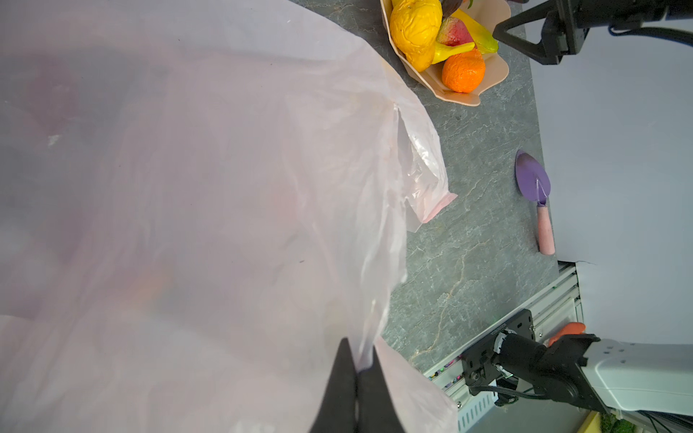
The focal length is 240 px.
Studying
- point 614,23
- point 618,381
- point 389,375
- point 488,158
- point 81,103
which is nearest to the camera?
point 389,375

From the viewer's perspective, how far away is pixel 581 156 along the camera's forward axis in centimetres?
52.4

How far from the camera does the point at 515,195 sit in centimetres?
50.2

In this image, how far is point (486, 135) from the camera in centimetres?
46.7

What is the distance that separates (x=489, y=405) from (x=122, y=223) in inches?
23.58

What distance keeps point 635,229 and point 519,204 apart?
0.762 ft

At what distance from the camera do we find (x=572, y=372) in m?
0.315

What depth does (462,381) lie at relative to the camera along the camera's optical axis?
410mm

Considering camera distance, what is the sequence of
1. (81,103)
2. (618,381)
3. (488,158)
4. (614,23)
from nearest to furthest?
(81,103) < (614,23) < (618,381) < (488,158)

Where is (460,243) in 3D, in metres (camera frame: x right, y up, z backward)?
(0.195, -0.048, -0.423)

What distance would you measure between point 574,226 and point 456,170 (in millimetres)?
387

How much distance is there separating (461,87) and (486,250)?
27.5 centimetres

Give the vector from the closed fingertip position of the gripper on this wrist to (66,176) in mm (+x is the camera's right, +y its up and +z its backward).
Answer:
(-227, 78, -99)

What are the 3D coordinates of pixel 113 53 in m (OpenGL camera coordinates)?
(-0.202, 0.129, -0.208)

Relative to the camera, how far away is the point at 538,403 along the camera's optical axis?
50.9cm

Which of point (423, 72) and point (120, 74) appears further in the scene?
point (423, 72)

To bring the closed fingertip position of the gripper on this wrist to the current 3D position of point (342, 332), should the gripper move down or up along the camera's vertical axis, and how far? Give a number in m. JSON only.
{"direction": "down", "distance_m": 0.045}

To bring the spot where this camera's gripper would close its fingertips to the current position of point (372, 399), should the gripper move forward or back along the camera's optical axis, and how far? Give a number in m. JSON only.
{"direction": "back", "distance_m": 0.031}

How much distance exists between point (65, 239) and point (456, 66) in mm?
448

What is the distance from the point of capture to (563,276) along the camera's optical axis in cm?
57.9

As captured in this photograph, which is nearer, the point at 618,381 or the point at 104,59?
the point at 104,59

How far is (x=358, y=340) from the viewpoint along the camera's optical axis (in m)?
0.086

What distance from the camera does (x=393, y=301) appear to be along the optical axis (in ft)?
1.155

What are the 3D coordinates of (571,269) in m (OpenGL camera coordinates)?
(0.545, -0.128, -0.594)

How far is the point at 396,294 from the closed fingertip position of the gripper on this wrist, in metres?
0.276

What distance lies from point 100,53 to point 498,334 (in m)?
0.627

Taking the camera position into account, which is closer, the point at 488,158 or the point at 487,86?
the point at 487,86
